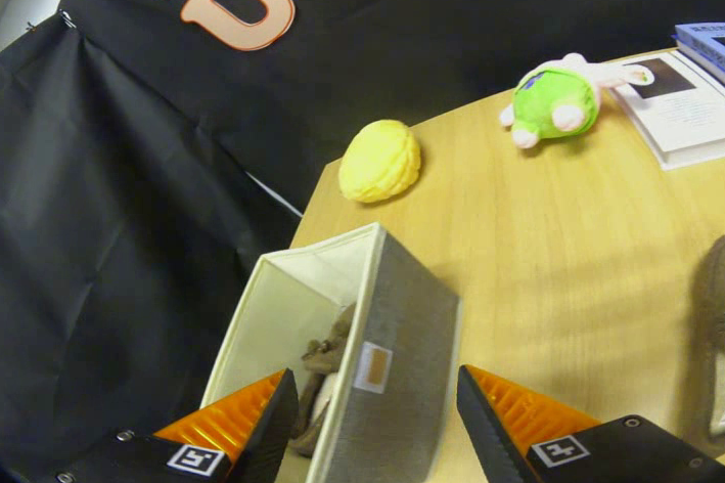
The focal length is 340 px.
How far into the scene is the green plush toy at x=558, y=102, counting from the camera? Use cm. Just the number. 34
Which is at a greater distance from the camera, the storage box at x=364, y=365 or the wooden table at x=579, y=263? wooden table
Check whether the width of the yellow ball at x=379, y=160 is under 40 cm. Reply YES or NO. YES
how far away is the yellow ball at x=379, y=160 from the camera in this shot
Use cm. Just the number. 55
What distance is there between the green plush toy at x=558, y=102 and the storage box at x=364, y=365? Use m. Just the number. 0.39
